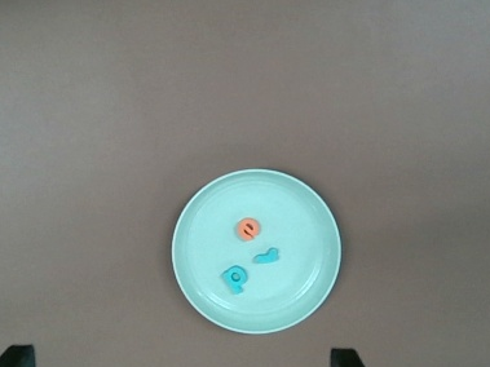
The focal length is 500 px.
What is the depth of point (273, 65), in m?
0.590
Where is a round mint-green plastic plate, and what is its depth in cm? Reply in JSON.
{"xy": [285, 286], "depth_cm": 61.1}
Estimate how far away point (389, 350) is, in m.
0.619
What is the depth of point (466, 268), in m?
0.607
